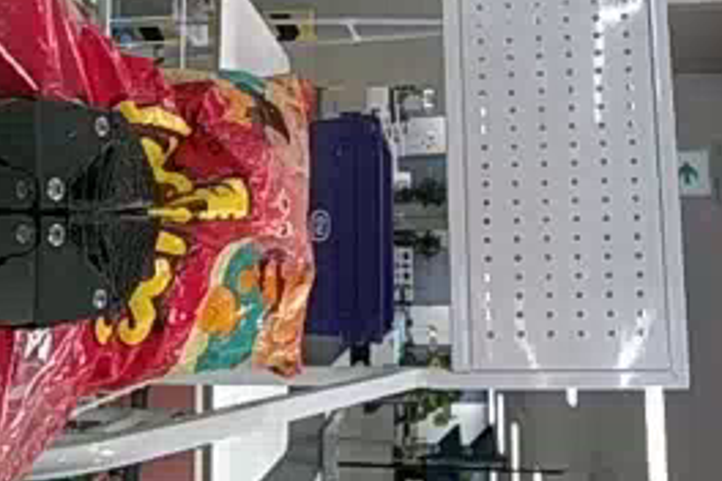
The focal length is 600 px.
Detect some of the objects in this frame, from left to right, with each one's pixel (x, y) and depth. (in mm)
1. dark blue box: [351, 195]; 1392 mm
2. green potted plant: [436, 405]; 8312 mm
3. green exit sign: [693, 165]; 2968 mm

